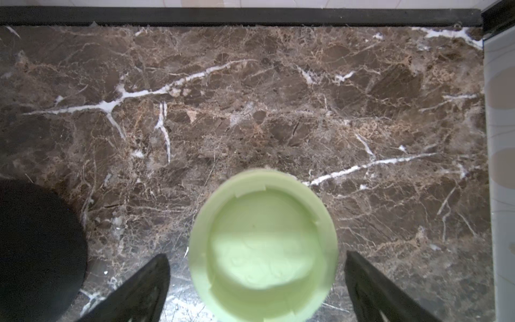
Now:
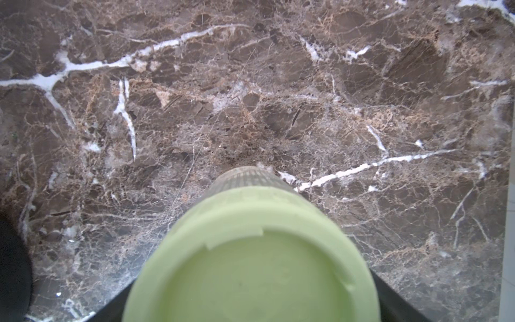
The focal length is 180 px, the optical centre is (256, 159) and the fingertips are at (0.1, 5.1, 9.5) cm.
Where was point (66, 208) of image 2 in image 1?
[116, 201]
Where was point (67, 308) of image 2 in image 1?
[111, 285]
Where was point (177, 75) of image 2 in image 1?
[203, 98]
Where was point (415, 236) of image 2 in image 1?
[406, 229]
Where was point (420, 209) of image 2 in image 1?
[408, 205]
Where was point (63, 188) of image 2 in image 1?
[114, 186]
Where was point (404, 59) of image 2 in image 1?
[384, 80]
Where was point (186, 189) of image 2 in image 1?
[208, 187]
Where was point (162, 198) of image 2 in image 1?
[189, 194]
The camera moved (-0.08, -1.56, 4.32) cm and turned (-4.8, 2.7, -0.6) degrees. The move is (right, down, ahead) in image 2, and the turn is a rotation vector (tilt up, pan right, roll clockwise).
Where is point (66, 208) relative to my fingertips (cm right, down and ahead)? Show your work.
In image 1: (116, 201)
Lens distortion: small
Without the rotation = (116, 201) rotated by (4.8, -2.7, 0.6) degrees = (104, 185)
Shift in x = 104 − 66 = 38 px
Pixels from centre = 104 − 256 = -152 px
Depth = (focal length × move right − pixels from centre × move ahead) / shift = (180 × (-0.08) − (-152) × 4.32) / 38 = (-14.4 − (-656.64)) / 38 = 642.24 / 38 = 16.9 cm
Right of the camera ≈ -17.8 cm
Down from the camera ≈ 4.2 cm
Offset = (right, down, depth) − fingertips = (-17.8, 4.2, 16.9) − (0.1, 5.1, 9.5) = (-17.9, -0.9, 7.4) cm
Between the fingers? no
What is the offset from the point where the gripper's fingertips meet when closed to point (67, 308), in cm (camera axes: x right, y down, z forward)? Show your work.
In image 1: (111, 285)
Lens distortion: small
Without the rotation = (111, 285) rotated by (4.8, -2.7, 0.6) degrees = (104, 267)
Shift in y = 267 − 308 = -41 px
Pixels from centre = 267 − 159 = 108 px
Depth = (focal length × move down − pixels from centre × move ahead) / shift = (180 × (-1.56) − 108 × 4.32) / (-41) = (-280.8 − 466.56) / (-41) = -747.36 / (-41) = 18.2 cm
Right of the camera ≈ -19.2 cm
Down from the camera ≈ 14.1 cm
Offset = (right, down, depth) − fingertips = (-19.2, 14.1, 18.2) − (0.1, 5.1, 9.5) = (-19.3, 9.0, 8.7) cm
Between the fingers? no
